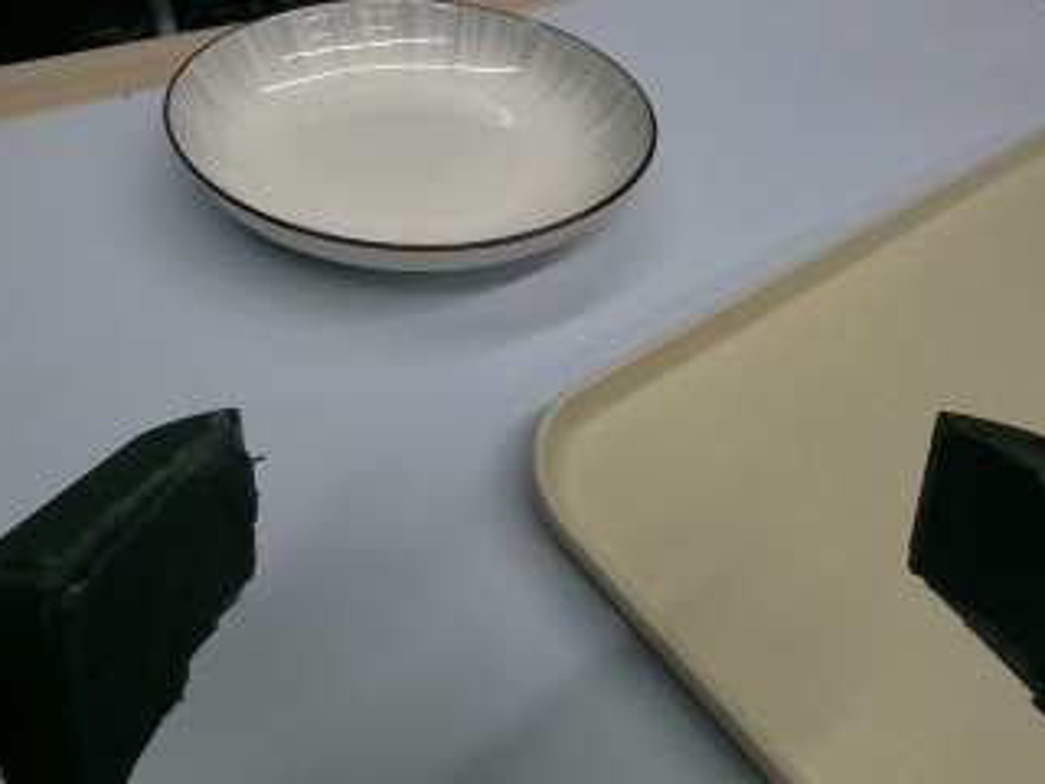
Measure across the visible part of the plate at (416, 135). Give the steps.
Actual span ≈ 17.5 cm
Edges: (171, 135), (654, 135)
Apparent span = 654 - 171 = 483 px
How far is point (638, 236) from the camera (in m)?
0.28
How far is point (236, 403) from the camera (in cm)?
21.1
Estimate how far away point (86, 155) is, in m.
0.28
